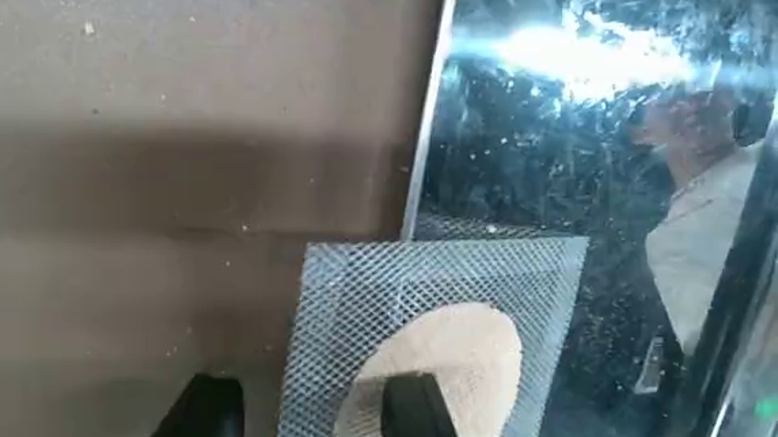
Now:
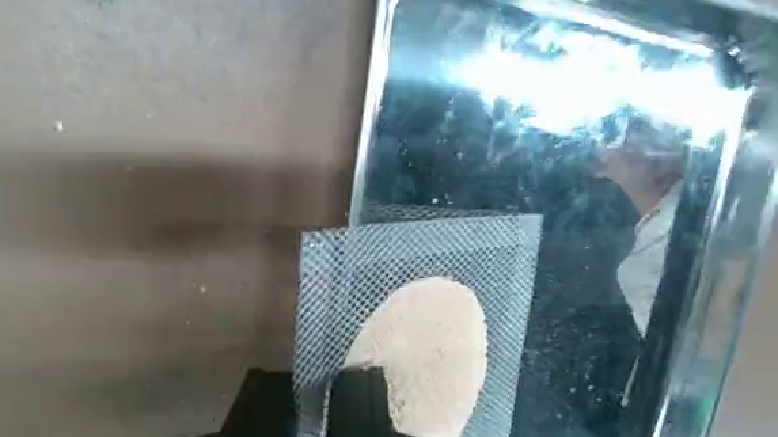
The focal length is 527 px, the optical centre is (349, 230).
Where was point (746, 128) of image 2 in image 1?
out of view
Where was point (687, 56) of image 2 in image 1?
out of view
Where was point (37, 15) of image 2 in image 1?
out of view
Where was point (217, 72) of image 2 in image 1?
out of view
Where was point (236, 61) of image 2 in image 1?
out of view
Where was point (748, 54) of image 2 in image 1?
out of view
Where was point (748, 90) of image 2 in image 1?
out of view
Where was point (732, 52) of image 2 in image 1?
out of view
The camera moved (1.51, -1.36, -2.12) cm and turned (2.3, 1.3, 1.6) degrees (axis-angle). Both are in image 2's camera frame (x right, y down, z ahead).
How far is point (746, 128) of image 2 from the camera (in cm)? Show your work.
Match in image 1: out of view, so can't triangulate
Depth by eye ≈ 24.2 cm
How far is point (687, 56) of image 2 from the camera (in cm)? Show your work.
Match in image 1: out of view, so can't triangulate
Depth by eye ≈ 22.7 cm
